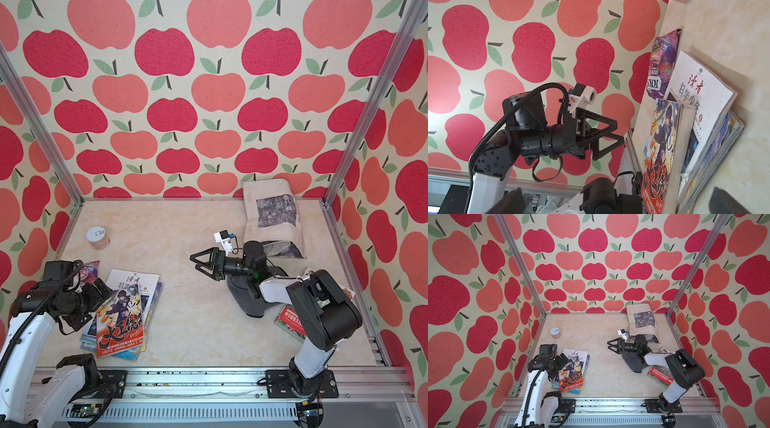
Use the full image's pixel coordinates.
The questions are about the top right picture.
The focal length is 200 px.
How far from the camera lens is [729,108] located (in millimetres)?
252

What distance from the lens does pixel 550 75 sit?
690 millimetres

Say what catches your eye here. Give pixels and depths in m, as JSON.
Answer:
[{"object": "purple packet", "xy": [663, 63], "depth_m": 0.453}]

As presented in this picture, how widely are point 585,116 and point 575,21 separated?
1.317ft

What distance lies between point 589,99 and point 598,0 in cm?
39.1

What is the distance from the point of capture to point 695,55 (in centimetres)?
36.2

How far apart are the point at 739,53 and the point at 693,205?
220 millimetres

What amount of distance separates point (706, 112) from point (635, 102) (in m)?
0.46

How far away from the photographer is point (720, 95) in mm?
245

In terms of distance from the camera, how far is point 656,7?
61.2cm

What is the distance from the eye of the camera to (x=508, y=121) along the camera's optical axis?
0.38m

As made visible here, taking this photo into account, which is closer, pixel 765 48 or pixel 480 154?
pixel 765 48

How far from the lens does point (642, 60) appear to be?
2.197ft

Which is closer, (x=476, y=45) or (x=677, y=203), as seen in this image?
(x=677, y=203)

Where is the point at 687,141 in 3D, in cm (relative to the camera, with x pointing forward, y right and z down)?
(30.5, 14.0, 5.1)

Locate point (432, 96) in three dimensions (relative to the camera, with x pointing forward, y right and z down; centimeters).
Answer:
(71.3, -56.0, -3.8)

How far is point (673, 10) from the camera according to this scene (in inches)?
19.65

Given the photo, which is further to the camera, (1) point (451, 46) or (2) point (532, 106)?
(1) point (451, 46)
